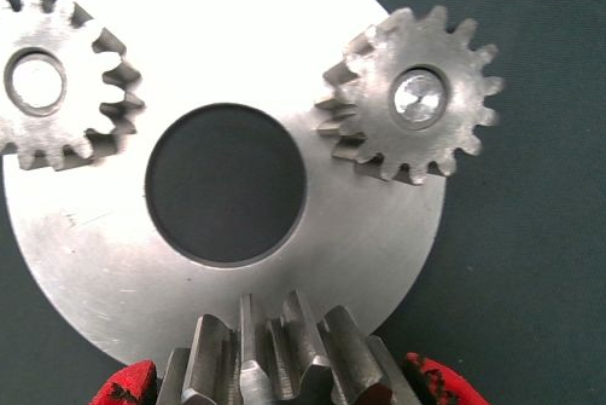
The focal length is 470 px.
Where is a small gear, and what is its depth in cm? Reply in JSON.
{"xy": [411, 86], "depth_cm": 11.4}
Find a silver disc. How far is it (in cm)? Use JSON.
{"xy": [250, 36], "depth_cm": 13.2}
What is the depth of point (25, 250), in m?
0.146
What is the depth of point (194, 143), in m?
0.145
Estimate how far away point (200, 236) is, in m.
0.152
